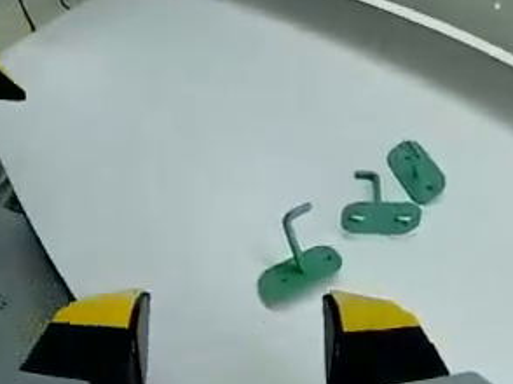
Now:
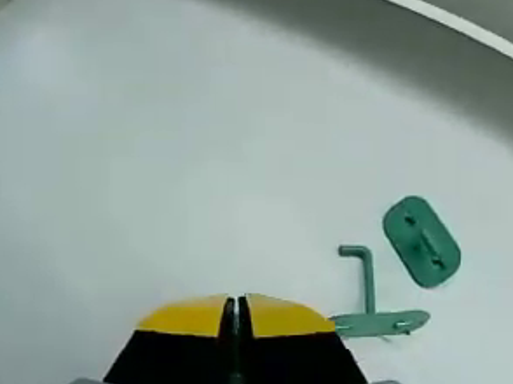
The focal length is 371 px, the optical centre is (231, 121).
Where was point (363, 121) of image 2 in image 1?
[375, 96]
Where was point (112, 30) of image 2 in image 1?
[178, 29]
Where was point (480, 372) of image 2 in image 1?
[469, 273]
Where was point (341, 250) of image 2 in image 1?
[356, 174]
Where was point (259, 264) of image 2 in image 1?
[297, 184]
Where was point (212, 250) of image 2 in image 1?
[263, 175]
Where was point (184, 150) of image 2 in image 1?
[241, 111]
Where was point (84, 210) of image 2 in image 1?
[162, 150]
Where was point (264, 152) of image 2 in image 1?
[301, 114]
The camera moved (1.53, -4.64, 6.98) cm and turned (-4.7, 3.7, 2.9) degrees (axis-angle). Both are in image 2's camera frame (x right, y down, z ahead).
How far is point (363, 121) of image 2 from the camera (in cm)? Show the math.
Match in image 1: (375, 96)
Lens distortion: too large to triangulate
Depth by eye ~ 20.2 cm
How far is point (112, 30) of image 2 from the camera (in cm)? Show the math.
Match in image 1: (178, 29)
Lens distortion: too large to triangulate
Depth by eye ~ 29.7 cm
